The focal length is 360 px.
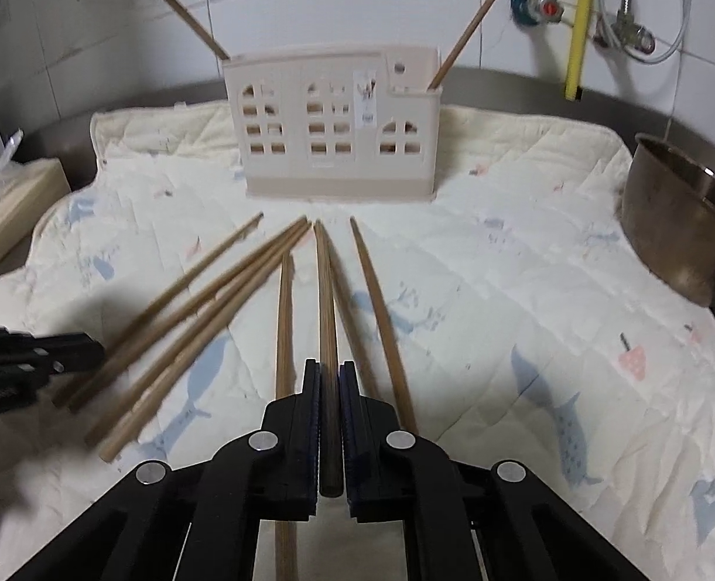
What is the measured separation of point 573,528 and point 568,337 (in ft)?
0.603

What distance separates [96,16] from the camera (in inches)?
11.74

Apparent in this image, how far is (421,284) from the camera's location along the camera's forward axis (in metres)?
0.248

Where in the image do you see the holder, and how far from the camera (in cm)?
(332,135), 29.4 cm

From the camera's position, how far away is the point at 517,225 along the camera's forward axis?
30.2 cm

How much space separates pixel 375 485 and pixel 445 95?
41.6 cm

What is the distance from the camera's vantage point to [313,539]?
0.425ft

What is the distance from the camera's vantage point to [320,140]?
0.299 meters

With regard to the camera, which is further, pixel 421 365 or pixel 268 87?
pixel 268 87

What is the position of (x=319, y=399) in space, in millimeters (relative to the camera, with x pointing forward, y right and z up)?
(102, -11, -32)

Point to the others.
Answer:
[201,329]

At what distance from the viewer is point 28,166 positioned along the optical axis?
0.380m

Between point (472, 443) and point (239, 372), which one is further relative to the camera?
point (239, 372)

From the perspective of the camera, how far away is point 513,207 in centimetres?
32.7

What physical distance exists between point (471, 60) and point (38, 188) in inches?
24.84

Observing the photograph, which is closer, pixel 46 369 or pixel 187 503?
pixel 187 503

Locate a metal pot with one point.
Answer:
(689, 217)

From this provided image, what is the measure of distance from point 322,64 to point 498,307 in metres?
0.228

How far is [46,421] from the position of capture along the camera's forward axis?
0.157 m

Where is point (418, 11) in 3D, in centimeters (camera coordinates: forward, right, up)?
(32.1, 8.0, 32.0)
